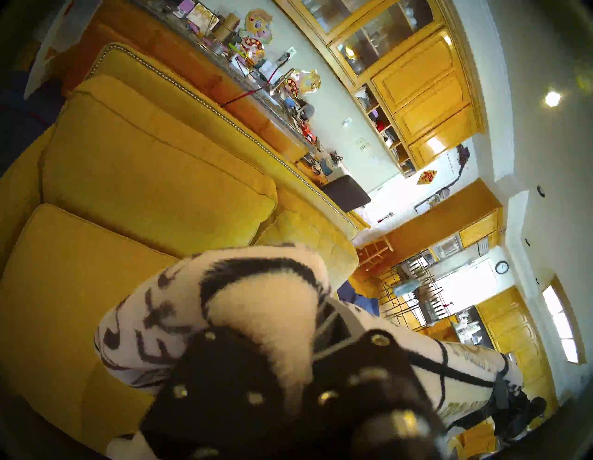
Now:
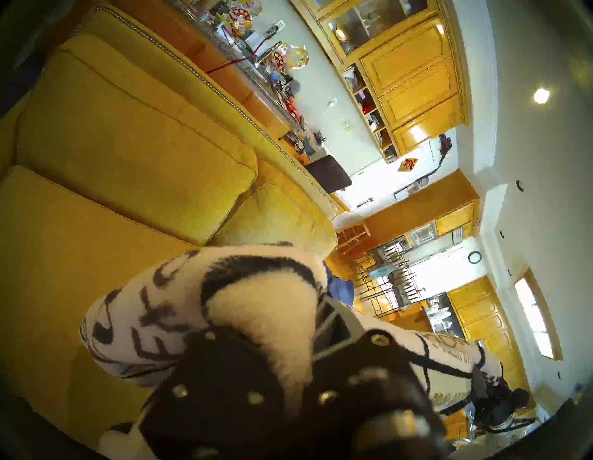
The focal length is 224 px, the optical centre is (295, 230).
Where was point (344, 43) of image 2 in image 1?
[354, 64]
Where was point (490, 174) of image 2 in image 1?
[511, 182]
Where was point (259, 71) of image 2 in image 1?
[274, 98]
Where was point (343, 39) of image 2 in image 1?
[353, 61]
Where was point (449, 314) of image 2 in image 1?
[478, 328]
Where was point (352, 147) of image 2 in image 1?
[369, 163]
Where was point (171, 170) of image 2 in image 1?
[196, 205]
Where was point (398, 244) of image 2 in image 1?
[422, 258]
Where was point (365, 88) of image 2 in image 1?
[378, 106]
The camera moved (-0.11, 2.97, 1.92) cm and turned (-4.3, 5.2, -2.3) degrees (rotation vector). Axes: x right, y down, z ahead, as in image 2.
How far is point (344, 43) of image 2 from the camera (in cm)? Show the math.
Match in image 1: (354, 64)
Lens distortion: too large to triangulate
Depth by eye: about 153.9 cm
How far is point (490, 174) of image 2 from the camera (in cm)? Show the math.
Match in image 1: (511, 182)
Lens distortion: too large to triangulate
Depth by eye: about 267.8 cm
